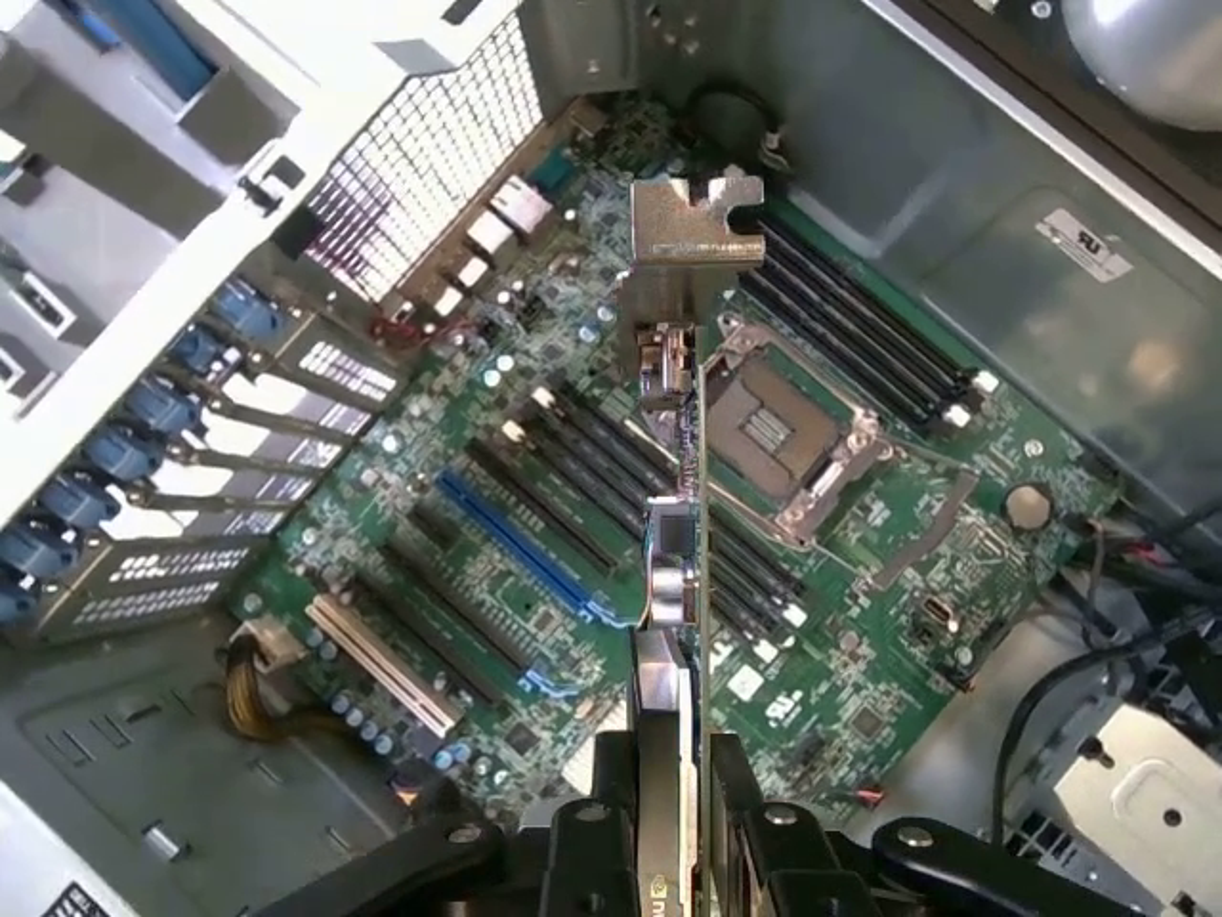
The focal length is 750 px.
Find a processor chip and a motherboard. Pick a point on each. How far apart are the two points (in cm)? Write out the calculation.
Processor chip: at (770, 430), depth ≈ 34.8 cm
Motherboard: at (902, 505), depth ≈ 33.9 cm
Offset in the image plane ≈ 6.7 cm
Depth offset = 34.8 − 33.9 = 0.9 cm
Distance = √(offset in the image plane² + depth offset²) = √(6.7² + 0.9²) = 6.8 cm
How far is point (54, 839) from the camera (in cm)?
20.5
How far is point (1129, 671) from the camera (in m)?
0.332
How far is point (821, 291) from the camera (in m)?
0.348
